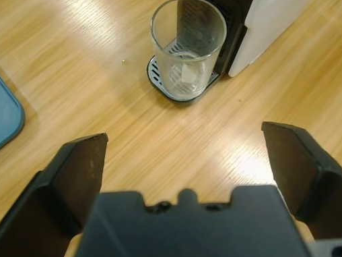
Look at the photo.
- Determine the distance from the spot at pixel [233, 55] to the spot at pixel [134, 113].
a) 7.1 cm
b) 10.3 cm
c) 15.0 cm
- c)
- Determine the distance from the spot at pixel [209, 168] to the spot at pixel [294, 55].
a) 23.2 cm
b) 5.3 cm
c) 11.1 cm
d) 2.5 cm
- a)
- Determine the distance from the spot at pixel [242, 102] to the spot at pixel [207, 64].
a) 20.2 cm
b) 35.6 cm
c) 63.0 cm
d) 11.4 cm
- d)
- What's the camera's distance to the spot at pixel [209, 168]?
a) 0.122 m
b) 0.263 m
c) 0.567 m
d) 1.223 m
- b)
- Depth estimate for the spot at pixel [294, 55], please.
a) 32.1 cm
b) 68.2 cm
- a)
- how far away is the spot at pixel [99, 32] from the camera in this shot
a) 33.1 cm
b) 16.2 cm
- a)
